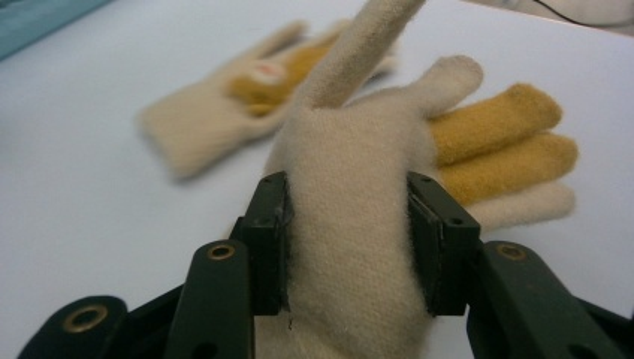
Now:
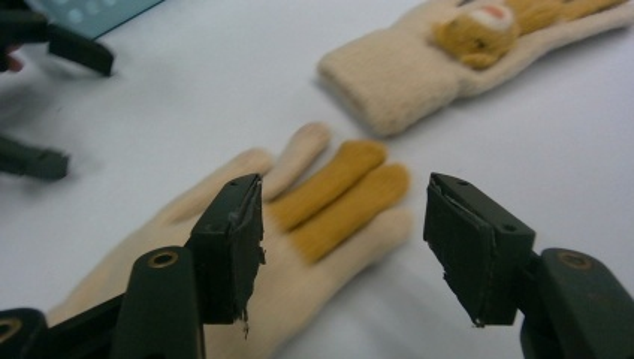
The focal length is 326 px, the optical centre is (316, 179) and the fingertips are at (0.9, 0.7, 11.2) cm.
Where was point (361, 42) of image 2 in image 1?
[173, 97]
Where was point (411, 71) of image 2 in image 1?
[206, 121]
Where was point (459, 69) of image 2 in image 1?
[243, 118]
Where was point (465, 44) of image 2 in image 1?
[247, 97]
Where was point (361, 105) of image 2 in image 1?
[166, 153]
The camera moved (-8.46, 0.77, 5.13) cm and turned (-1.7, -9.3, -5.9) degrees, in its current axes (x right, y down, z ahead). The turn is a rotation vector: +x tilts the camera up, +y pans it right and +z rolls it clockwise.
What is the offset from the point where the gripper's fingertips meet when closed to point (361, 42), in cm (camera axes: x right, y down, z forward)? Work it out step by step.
Same point in image 1: (173, 97)
Lens distortion: small
With the camera's turn undone = (173, 97) rotated by (1.7, 9.3, 5.9) degrees = (240, 80)
Disparity in x = 240 − 361 = -121 px
Pixels from centre = 240 − 316 = -76 px
Depth = (focal length × move right − pixels from centre × move ahead) ÷ disparity = (326 × (-8.46) − (-76) × 5.13) ÷ (-121) = (-2757.96 − (-389.88)) ÷ (-121) = -2368.08 ÷ (-121) = 19.6 cm
Right of the camera = (x − centre x) × depth ÷ focal length = (361 − 316) × 19.6 ÷ 326 = 2.7 cm
Down from the camera = (y − centre y) × depth ÷ focal length = (42 − 179) × 19.6 ÷ 326 = -8.2 cm
Offset = (right, down, depth) − fingertips = (2.7, -8.2, 19.6) − (0.9, 0.7, 11.2) = (1.8, -8.9, 8.4) cm
Between the fingers? no
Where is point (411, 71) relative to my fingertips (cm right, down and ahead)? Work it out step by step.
Same point in image 1: (206, 121)
Lens distortion: small
With the camera's turn undone = (206, 121) rotated by (1.7, 9.3, 5.9) degrees = (268, 105)
Disparity in x = 268 − 411 = -143 px
Pixels from centre = 268 − 316 = -48 px
Depth = (focal length × move right − pixels from centre × move ahead) ÷ disparity = (326 × (-8.46) − (-48) × 5.13) ÷ (-143) = (-2757.96 − (-246.24)) ÷ (-143) = -2511.72 ÷ (-143) = 17.6 cm
Right of the camera = (x − centre x) × depth ÷ focal length = (411 − 316) × 17.6 ÷ 326 = 5.1 cm
Down from the camera = (y − centre y) × depth ÷ focal length = (71 − 179) × 17.6 ÷ 326 = -5.8 cm
Offset = (right, down, depth) − fingertips = (5.1, -5.8, 17.6) − (0.9, 0.7, 11.2) = (4.2, -6.5, 6.4) cm
Between the fingers? no
